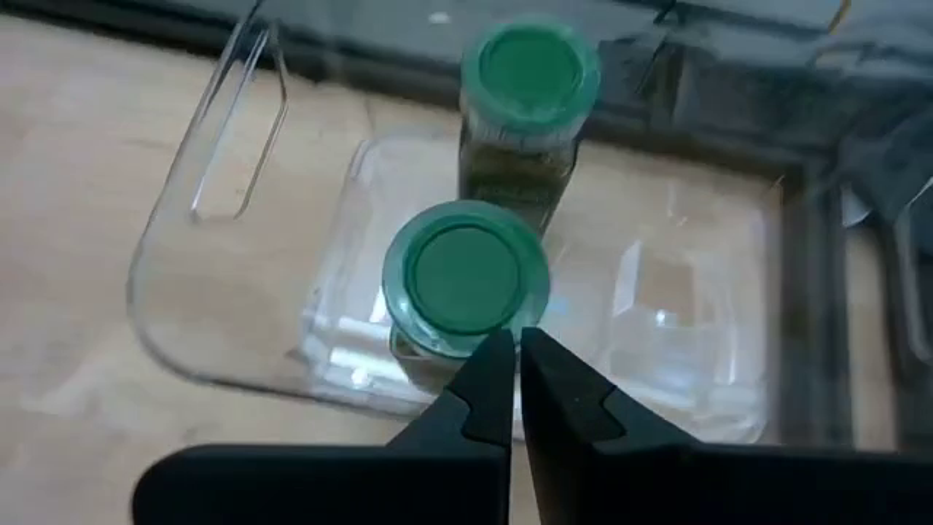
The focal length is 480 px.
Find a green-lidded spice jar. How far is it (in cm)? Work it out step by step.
Location: (529, 75)
Edges: (460, 98), (576, 135)
Size in the image = √((576 - 460)² + (135 - 98)²) = 122 px
Physical size ≈ 4.0 cm
Distance = focal length · physical size / size in the image = 480 · 4.0 / 122 = 15.7 cm
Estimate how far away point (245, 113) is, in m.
0.274
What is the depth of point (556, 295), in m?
0.243
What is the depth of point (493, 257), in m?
0.129
